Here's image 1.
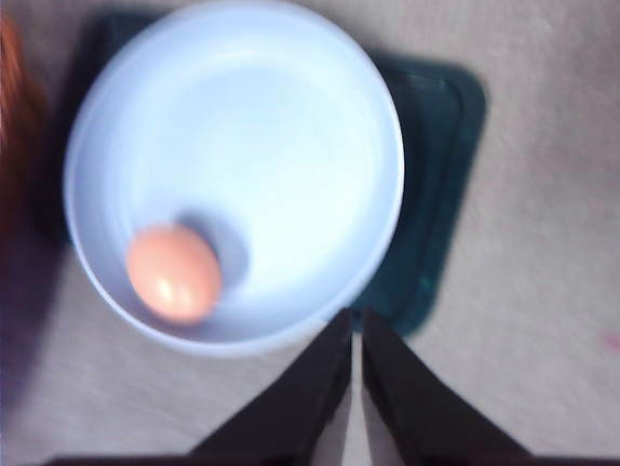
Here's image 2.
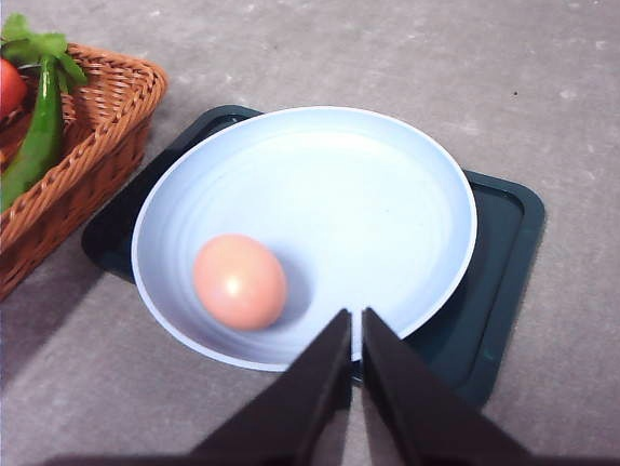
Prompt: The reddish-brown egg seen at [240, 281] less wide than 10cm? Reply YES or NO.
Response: YES

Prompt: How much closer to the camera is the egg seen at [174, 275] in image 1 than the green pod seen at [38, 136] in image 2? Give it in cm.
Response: 7.5cm

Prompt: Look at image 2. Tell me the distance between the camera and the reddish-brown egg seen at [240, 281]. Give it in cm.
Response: 24.1cm

